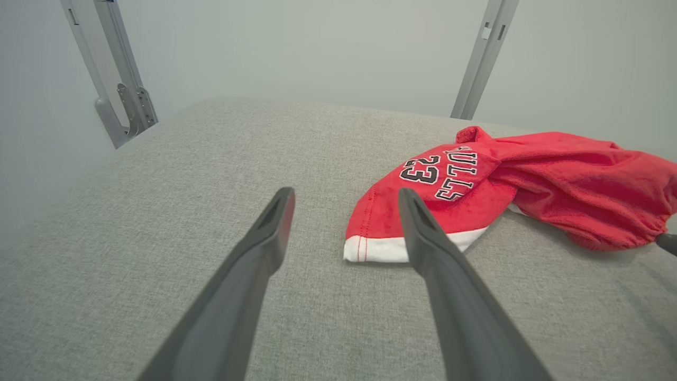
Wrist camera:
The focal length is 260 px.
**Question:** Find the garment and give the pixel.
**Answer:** (529, 180)

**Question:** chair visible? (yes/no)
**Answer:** No

